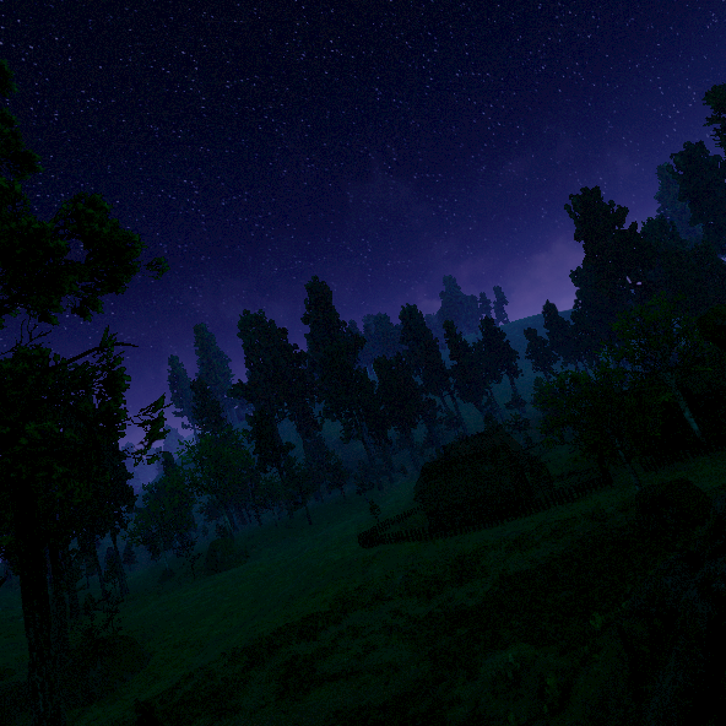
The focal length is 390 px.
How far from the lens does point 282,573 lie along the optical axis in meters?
52.8

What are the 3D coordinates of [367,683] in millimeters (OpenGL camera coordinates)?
(222, -15411, -19018)

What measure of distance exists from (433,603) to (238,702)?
13225 mm

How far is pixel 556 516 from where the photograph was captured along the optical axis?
1387 inches

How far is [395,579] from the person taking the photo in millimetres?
33502

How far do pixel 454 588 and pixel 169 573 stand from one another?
63.2 m

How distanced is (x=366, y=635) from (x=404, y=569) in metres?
10.1

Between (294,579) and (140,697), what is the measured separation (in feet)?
62.7

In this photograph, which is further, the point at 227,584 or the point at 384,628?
the point at 227,584

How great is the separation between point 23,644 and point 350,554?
47.1 m

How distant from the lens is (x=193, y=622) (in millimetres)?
43598

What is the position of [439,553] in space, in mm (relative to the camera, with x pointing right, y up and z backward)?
(7062, -17616, -36183)

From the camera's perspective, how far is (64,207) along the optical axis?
11.6 meters

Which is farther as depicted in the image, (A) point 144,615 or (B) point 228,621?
(A) point 144,615

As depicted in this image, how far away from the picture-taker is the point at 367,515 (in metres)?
73.6

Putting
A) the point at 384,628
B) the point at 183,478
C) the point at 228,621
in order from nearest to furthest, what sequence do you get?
the point at 384,628, the point at 228,621, the point at 183,478

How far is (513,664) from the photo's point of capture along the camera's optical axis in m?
12.6

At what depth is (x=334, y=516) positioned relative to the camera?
79886mm

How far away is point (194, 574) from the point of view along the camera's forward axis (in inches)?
2688

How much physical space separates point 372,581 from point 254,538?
50577mm

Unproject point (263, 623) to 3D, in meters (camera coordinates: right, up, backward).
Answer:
(-8.84, -23.25, -35.32)

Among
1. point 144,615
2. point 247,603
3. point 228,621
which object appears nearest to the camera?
point 228,621

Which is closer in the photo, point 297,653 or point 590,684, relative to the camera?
point 590,684
